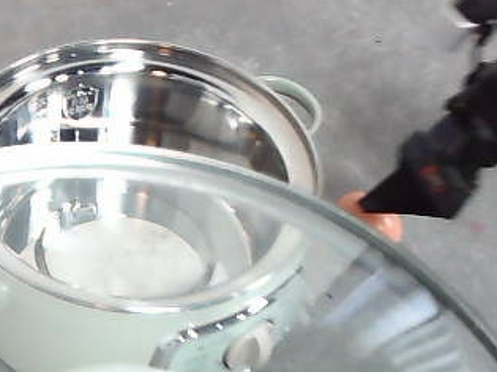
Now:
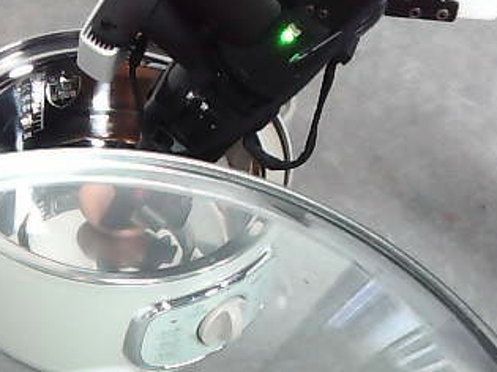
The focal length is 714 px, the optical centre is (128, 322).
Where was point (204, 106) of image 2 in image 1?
moved
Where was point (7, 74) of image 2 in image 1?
[22, 89]
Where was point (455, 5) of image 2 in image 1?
moved
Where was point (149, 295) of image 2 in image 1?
[174, 323]
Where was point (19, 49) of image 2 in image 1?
[36, 62]
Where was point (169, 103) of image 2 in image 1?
moved
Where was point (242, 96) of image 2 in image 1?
moved
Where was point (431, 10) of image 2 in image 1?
moved
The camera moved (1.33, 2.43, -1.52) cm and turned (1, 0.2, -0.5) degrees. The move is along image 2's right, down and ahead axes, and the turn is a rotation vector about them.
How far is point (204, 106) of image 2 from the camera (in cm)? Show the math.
Same point in image 1: it moved, so can't triangulate
Depth by eye ≈ 37.7 cm
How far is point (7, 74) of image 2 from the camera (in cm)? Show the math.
Same point in image 1: (22, 89)
Lens distortion: small
Corrected for the turn = (22, 89) rotated by (-1, -0.2, 0.5) degrees = (22, 102)
Shift in y = 102 - 74 = 28 px
Pixels from centre = 102 - 322 = -220 px
Depth = (focal length * move down - pixels from centre * move ahead) / shift = (714 * 2.43 - (-220) * (-1.52)) / 28 = (1735.02 - 334.4) / 28 = 1400.62 / 28 = 50.0 cm
